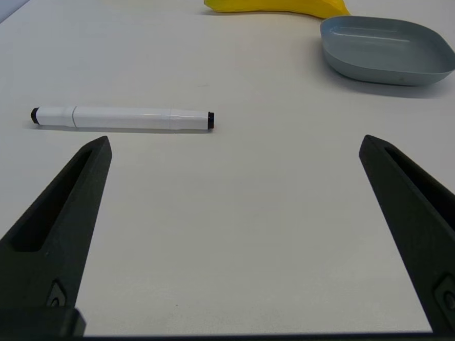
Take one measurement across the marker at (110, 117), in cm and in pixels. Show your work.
Actual span ~ 15.6 cm
Edges: (30, 116), (213, 120)
Span in pixels = sqrt((213 - 30)**2 + (120 - 116)**2) = 183 px
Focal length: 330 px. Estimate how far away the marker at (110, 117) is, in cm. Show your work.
Distance = focal length * actual span / span in pixels = 330 * 15.6 / 183 = 28.1 cm
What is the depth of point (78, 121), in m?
0.281
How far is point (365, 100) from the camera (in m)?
0.321
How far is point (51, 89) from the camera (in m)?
0.330
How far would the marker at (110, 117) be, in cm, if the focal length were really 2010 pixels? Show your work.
Distance = focal length * actual span / span in pixels = 2010 * 15.6 / 183 = 171.3 cm
